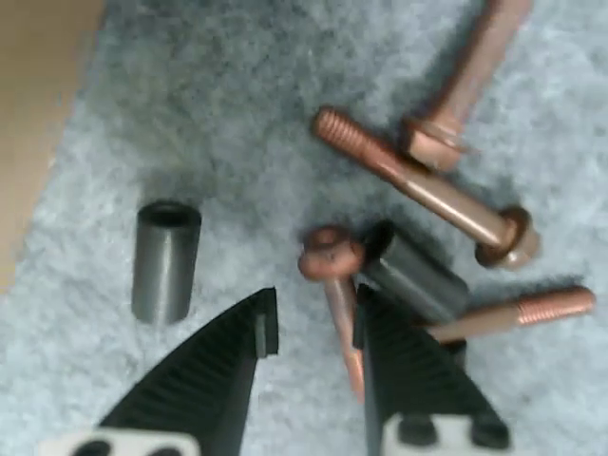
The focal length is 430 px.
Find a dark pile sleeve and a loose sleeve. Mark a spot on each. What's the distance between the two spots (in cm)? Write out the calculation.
Dark pile sleeve: pixel (412, 276), depth ≈ 12.7 cm
Loose sleeve: pixel (166, 260), depth ≈ 12.2 cm
Difference across the image ≈ 7.2 cm
Depth difference = 12.7 − 12.2 = 0.5 cm
Total distance = √(difference across the image² + depth difference²) = √(7.2² + 0.5²) = 7.2 cm
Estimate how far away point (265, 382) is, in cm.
16.6
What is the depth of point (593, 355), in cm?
16.6
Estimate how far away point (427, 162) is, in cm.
11.3
